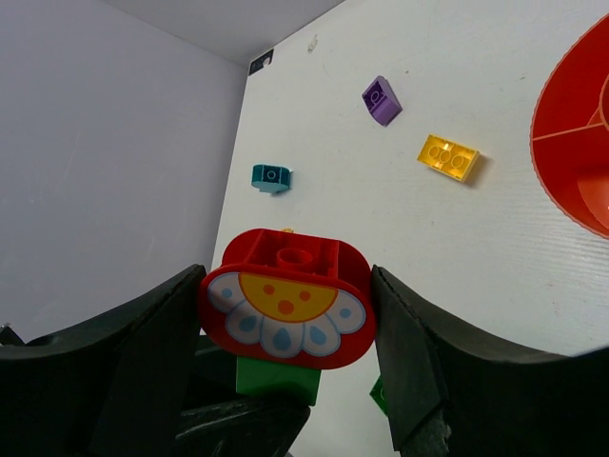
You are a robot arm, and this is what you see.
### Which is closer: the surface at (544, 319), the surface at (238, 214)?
the surface at (544, 319)

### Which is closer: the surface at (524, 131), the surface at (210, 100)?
the surface at (524, 131)

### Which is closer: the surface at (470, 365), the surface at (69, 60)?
the surface at (470, 365)

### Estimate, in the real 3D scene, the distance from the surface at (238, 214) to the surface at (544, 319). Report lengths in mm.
613 millimetres

